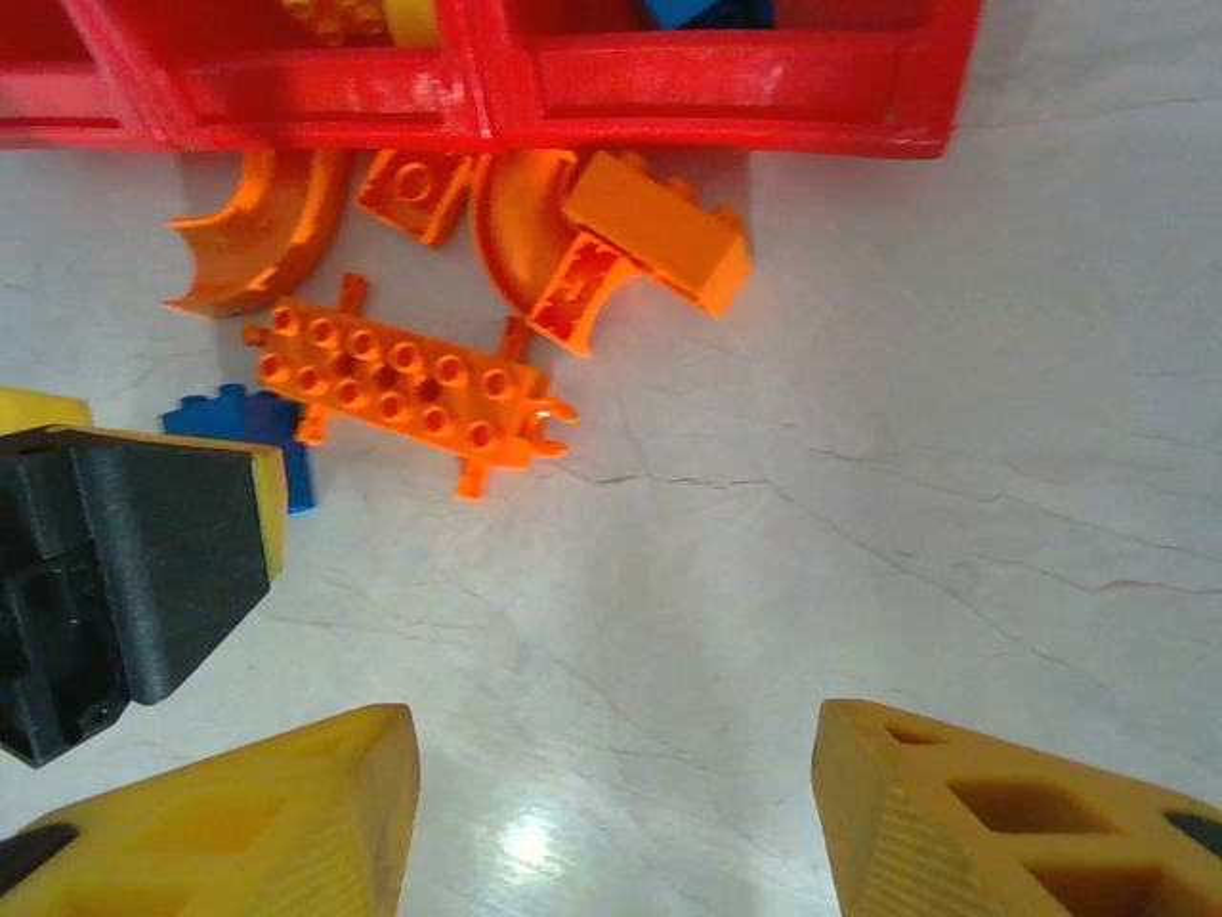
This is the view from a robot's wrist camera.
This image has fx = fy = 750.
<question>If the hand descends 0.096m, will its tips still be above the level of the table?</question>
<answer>yes</answer>
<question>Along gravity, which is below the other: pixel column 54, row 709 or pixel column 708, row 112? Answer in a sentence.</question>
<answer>The one that's lower is pixel column 708, row 112.</answer>
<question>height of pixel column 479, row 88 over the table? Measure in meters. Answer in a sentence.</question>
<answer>Pixel column 479, row 88 is 0.044m above the table.</answer>
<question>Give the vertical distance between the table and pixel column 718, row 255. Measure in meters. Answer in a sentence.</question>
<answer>Pixel column 718, row 255 is 0.031m above the table.</answer>
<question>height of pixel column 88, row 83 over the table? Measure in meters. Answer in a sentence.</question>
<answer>Measured up from the table, pixel column 88, row 83 is at 0.043m.</answer>
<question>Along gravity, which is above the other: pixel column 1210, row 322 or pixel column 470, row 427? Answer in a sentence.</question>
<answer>Of pixel column 1210, row 322 and pixel column 470, row 427, pixel column 470, row 427 is higher.</answer>
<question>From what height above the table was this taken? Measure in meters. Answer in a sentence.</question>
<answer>The camera is 0.224m above the table.</answer>
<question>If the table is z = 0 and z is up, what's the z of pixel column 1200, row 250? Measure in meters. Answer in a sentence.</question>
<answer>Relative to the table, the height of pixel column 1200, row 250 is 0.000m.</answer>
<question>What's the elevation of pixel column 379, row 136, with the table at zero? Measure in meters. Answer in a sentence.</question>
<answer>Relative to the table, the height of pixel column 379, row 136 is 0.031m.</answer>
